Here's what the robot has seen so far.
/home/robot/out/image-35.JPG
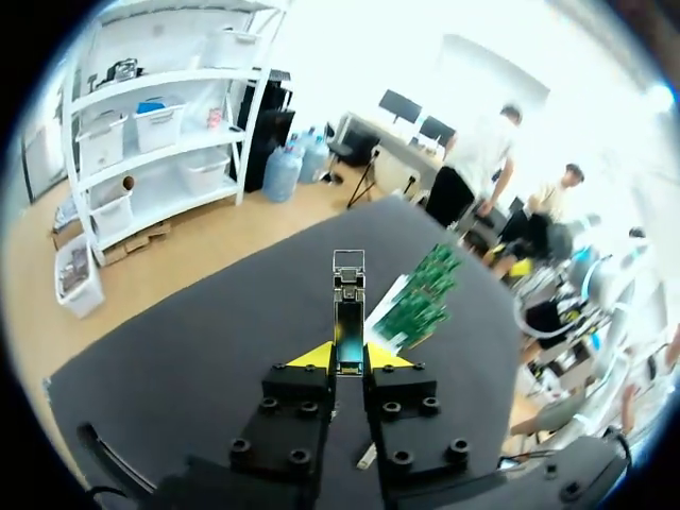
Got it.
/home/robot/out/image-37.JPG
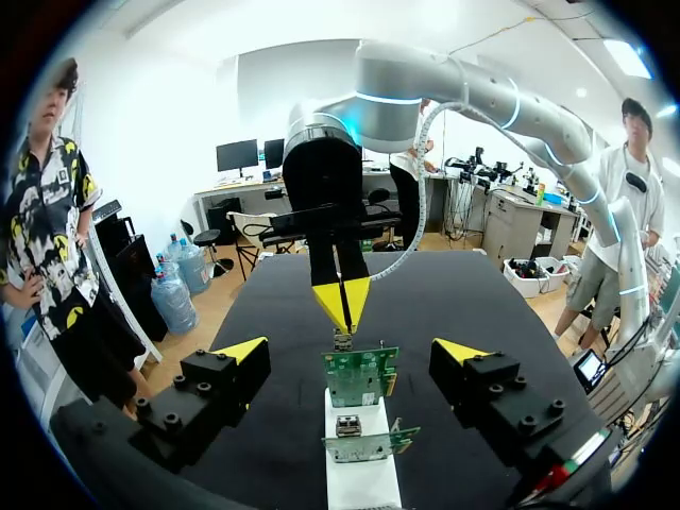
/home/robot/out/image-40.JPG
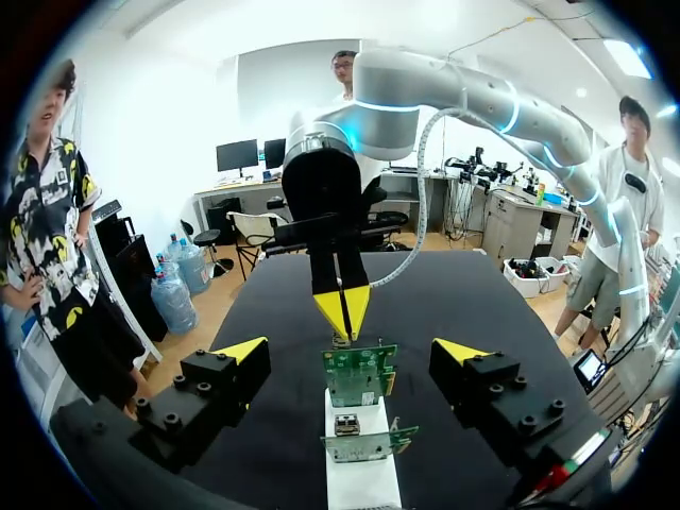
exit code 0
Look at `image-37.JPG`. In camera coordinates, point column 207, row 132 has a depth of 212 centimetres.
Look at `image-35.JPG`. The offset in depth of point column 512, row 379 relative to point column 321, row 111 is -162 centimetres.
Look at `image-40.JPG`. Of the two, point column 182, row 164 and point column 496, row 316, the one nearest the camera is point column 496, row 316.
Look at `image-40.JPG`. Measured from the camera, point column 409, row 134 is 24 centimetres away.
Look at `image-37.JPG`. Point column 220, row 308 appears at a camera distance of 149 centimetres.
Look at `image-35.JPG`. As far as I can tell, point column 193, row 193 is 113 centimetres from the camera.
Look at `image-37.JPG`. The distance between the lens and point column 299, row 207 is 21 centimetres.
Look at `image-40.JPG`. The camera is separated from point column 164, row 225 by 157 centimetres.
